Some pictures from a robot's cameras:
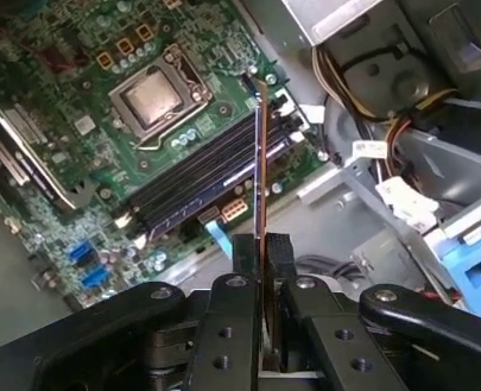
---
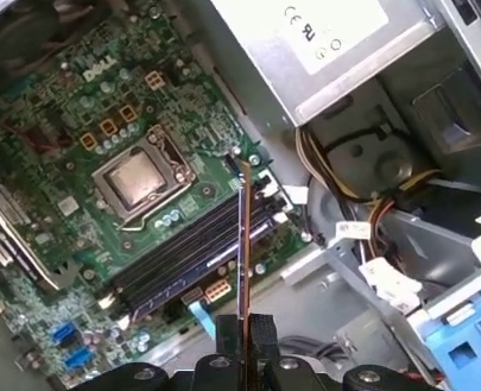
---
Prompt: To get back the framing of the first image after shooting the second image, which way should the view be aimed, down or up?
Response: down

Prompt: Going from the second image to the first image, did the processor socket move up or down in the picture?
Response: up

